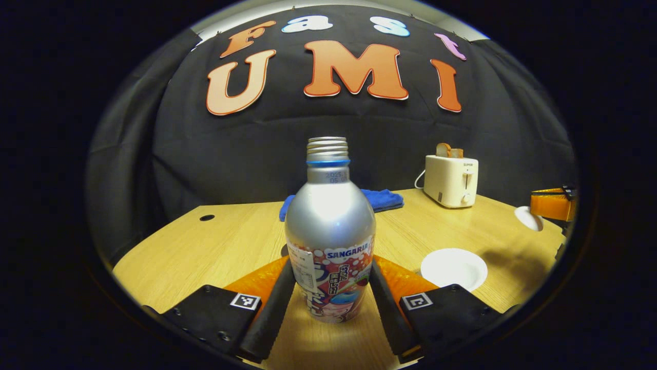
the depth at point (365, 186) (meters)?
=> ~0.552 meters
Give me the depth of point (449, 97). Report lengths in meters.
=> ~0.437 meters
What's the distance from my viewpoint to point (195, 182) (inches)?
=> ~18.5 inches
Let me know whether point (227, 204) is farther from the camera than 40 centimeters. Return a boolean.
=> true
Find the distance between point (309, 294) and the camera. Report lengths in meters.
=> ~0.104 meters
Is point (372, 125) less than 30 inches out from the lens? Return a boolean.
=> true
